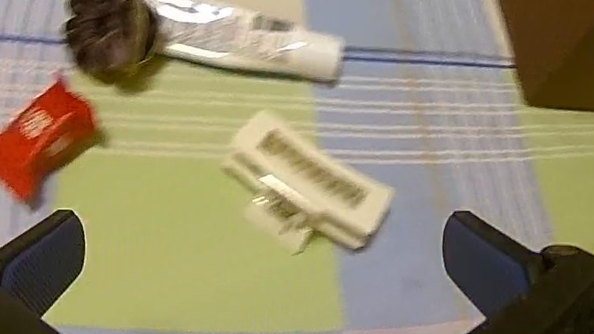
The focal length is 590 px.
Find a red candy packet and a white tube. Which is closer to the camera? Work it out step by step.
Red candy packet: pixel (41, 138), depth ≈ 28.4 cm
White tube: pixel (207, 33), depth ≈ 35.7 cm
Comparison: 28.4 < 35.7
Closer: red candy packet
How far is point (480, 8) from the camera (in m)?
0.43
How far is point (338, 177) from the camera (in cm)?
29.8
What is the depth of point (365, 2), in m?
0.41
